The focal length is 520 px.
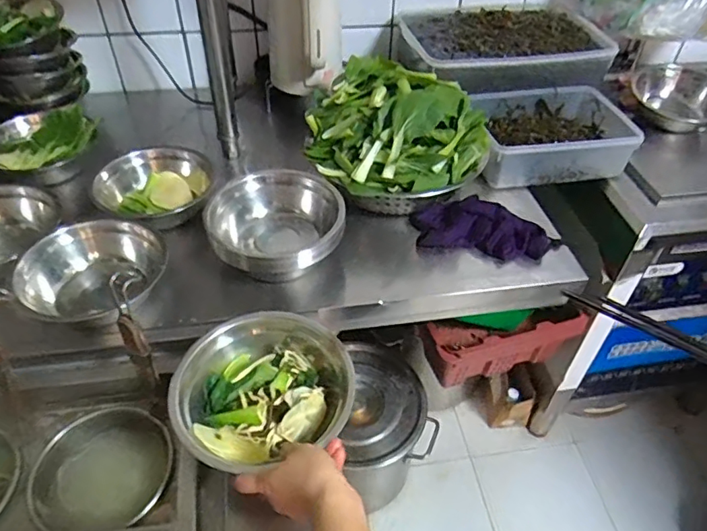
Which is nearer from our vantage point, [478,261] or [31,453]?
[31,453]

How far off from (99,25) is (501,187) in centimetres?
86.4

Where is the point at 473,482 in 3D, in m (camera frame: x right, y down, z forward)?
(0.307, 0.553, 1.337)

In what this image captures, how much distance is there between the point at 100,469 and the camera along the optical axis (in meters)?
0.648

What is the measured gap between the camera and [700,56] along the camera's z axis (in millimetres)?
1267

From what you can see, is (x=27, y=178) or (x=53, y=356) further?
(x=27, y=178)

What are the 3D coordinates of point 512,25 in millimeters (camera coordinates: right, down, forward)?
(331, -499, 1090)

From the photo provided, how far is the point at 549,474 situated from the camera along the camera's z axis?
134.9 centimetres

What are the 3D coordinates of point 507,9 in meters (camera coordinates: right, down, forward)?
(0.336, -0.560, 1.145)

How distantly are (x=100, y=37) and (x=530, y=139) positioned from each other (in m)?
0.886

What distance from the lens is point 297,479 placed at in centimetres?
42.2

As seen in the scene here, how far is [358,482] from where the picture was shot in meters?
1.270

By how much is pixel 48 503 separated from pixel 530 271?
2.266 feet

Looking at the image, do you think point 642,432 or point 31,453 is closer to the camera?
point 31,453

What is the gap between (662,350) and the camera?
45.14 inches

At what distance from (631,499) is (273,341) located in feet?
3.714

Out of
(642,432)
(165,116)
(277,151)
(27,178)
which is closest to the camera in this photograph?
(27,178)

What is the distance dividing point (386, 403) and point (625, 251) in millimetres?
583

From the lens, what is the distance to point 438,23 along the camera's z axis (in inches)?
42.82

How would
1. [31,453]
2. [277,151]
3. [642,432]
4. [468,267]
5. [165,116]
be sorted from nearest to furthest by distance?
[31,453] < [468,267] < [277,151] < [165,116] < [642,432]

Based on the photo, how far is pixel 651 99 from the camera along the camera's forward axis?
3.599 feet

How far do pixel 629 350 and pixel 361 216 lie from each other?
0.704 meters

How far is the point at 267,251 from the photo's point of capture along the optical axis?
803 millimetres
